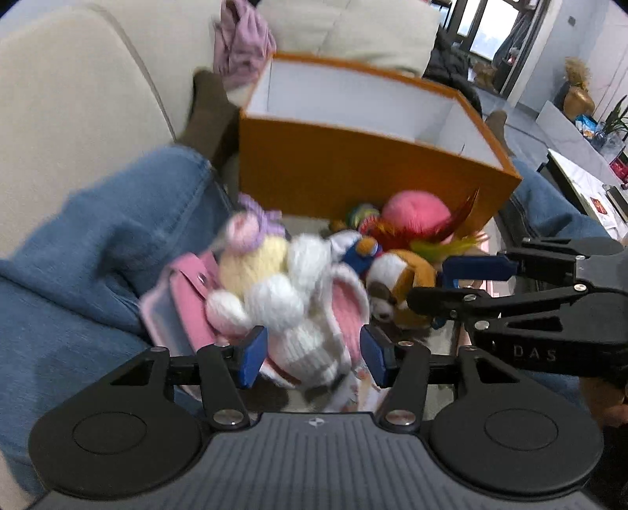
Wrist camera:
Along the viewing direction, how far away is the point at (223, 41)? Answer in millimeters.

449 mm

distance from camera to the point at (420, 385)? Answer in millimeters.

72 mm

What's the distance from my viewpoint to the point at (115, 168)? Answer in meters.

0.256 m

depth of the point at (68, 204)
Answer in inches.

5.6 in

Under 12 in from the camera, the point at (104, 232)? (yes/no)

yes

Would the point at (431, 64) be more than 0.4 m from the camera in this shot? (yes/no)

yes

